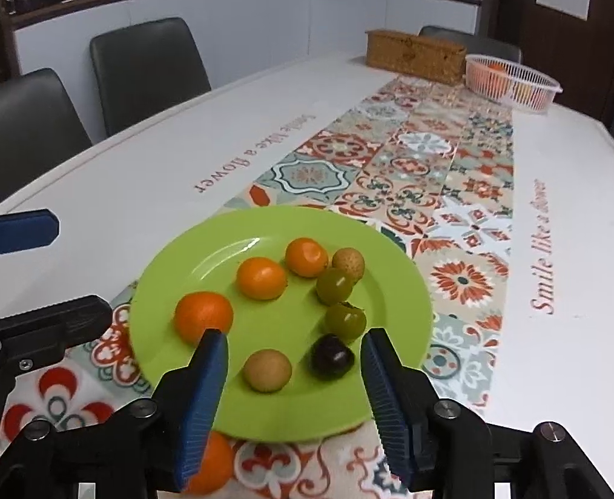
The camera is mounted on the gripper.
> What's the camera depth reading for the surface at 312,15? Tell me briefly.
The surface at 312,15 is at a depth of 67.5 inches.
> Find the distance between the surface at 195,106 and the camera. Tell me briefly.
The surface at 195,106 is at a depth of 24.8 inches.
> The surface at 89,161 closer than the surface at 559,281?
No
